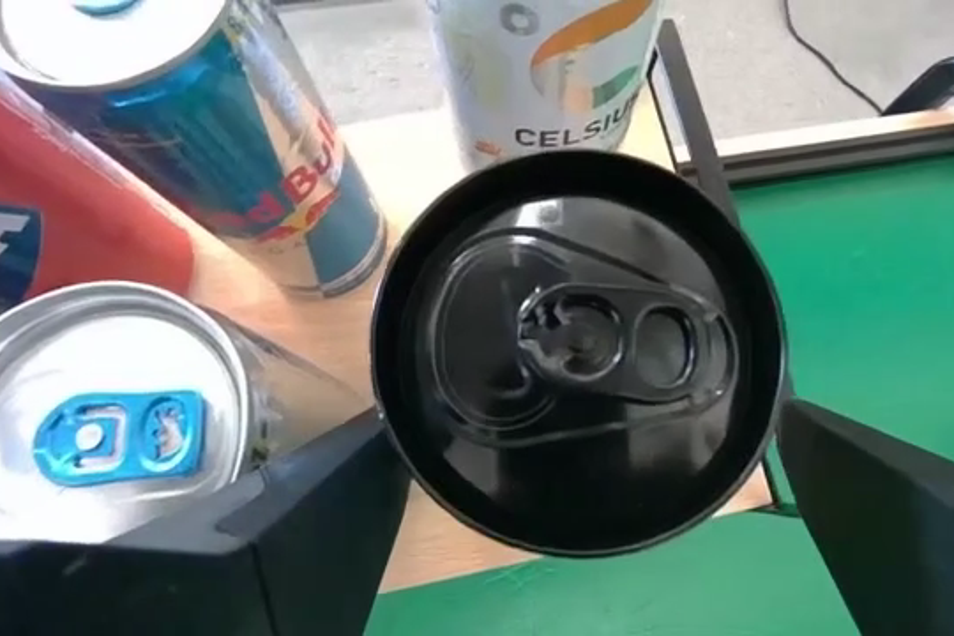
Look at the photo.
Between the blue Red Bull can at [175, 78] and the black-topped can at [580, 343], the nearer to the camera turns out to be the black-topped can.
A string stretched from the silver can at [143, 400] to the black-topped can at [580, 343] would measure 7.1 centimetres.
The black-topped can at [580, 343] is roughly 6.7 centimetres across.
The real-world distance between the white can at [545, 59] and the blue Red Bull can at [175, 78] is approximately 7.3 centimetres.
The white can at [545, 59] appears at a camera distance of 11.9 centimetres.
